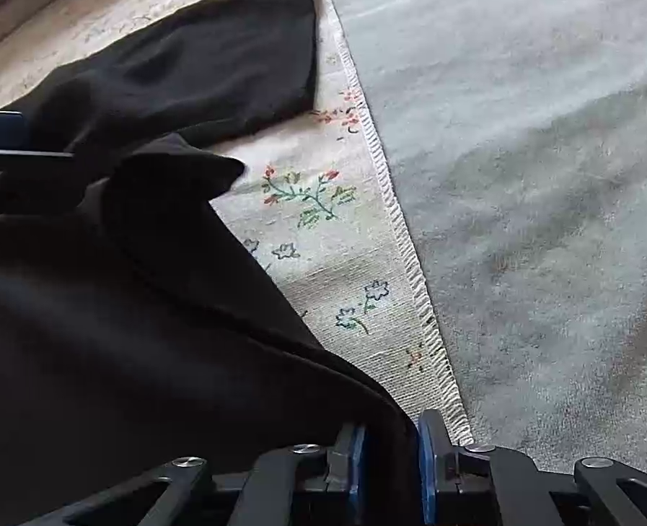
(1) Tell me how far it is between the point at column 632, row 0 and the point at column 127, row 31.
A) 43.0 centimetres B) 69.5 centimetres
Solution: A)
(2) How far does the point at column 127, row 31 lie from the point of view of this shot?
A) 131.6 centimetres B) 46.5 centimetres C) 93.0 centimetres D) 65.8 centimetres
Solution: B)
(3) From where this photo was taken, how far away is the point at column 601, row 431?
A) 13.7 centimetres B) 21.8 centimetres C) 8.6 centimetres D) 34.9 centimetres
Solution: A)
